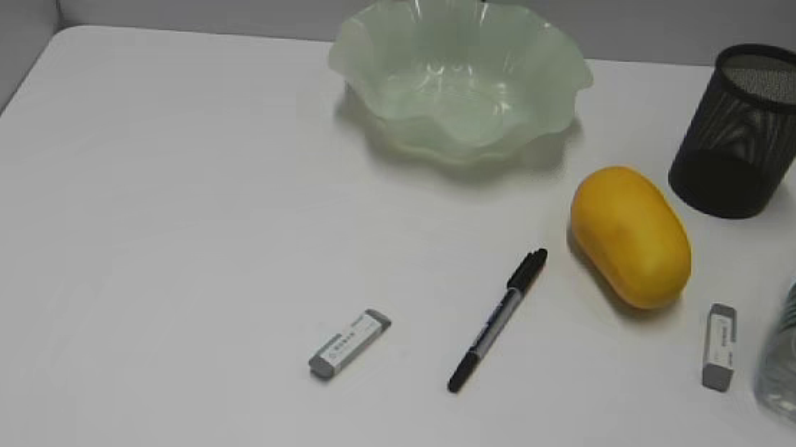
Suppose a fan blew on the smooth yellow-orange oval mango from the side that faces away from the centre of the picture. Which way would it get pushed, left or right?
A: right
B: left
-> B: left
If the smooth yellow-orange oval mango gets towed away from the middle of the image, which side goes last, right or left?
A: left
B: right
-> A: left
